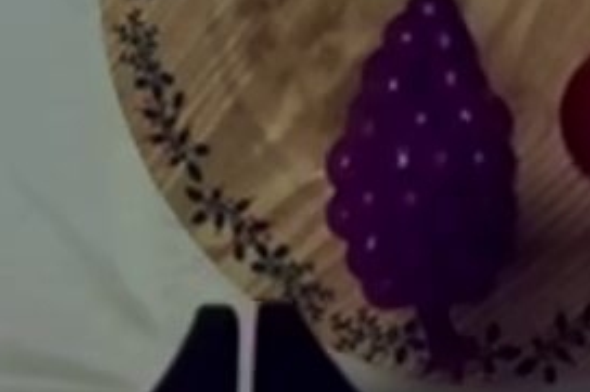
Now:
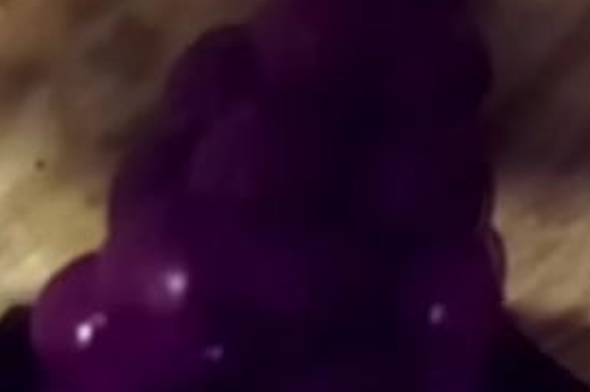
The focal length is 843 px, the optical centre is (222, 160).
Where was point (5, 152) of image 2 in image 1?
[279, 115]
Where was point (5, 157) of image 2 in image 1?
[279, 117]
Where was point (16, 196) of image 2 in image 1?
[286, 134]
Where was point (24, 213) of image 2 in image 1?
[291, 141]
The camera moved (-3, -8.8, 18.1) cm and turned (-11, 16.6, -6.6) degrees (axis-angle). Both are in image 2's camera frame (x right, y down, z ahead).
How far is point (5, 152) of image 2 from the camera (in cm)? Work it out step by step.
Same point in image 1: (279, 115)
Lens distortion: too large to triangulate
Estimated depth ≈ 15.8 cm
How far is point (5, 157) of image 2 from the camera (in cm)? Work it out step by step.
Same point in image 1: (279, 117)
Lens distortion: too large to triangulate
Estimated depth ≈ 15.8 cm
